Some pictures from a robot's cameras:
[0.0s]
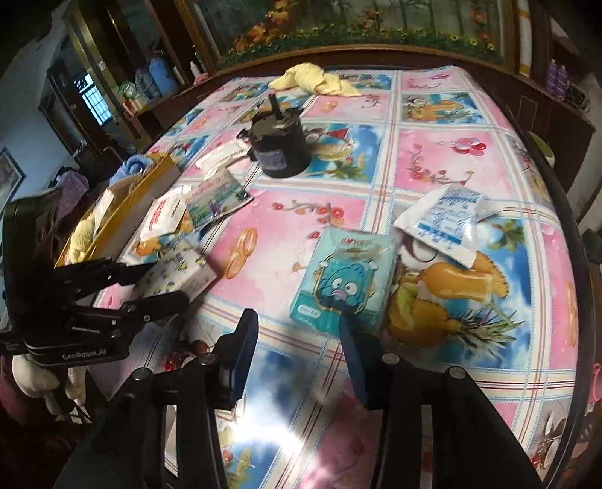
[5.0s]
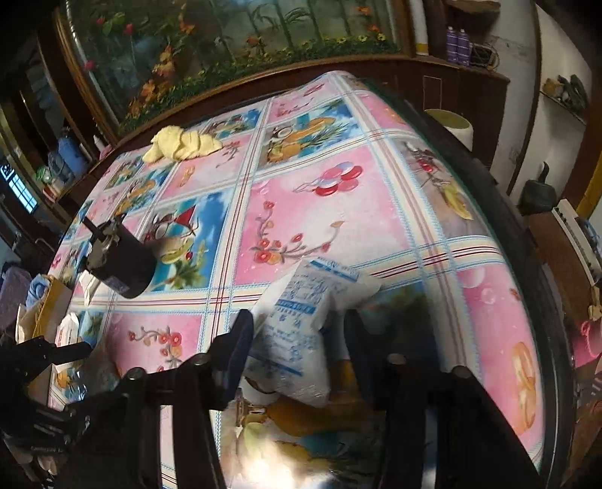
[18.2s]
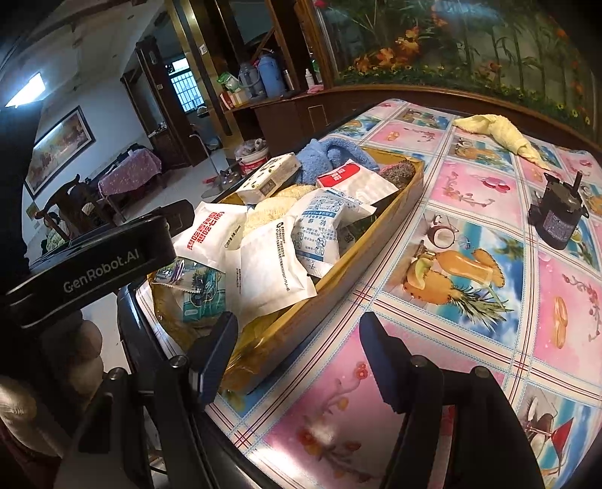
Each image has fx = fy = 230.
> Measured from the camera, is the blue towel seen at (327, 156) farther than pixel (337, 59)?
no
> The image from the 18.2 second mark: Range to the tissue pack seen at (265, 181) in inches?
9.7 inches
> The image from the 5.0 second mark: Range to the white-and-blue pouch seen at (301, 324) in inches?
4.1 inches
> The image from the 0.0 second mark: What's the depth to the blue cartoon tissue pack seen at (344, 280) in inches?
5.5 inches
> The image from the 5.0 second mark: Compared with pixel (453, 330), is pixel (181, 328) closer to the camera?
no
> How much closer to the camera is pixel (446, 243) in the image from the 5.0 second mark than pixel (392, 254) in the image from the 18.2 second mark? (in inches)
3.2 inches
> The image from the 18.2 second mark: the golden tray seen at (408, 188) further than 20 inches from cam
no
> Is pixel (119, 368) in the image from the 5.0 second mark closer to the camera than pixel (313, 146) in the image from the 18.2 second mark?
yes
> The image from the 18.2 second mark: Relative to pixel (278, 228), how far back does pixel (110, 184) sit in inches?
87.1 inches
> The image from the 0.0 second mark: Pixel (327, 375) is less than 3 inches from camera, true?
no
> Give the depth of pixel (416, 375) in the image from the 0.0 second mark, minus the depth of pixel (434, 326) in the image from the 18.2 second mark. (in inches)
-3.2 inches
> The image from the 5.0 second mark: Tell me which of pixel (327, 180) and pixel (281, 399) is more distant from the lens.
pixel (327, 180)
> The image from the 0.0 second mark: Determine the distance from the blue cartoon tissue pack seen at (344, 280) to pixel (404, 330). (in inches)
2.1 inches
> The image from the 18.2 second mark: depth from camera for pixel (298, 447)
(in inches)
4.4 inches
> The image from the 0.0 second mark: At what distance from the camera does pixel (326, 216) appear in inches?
7.9 inches
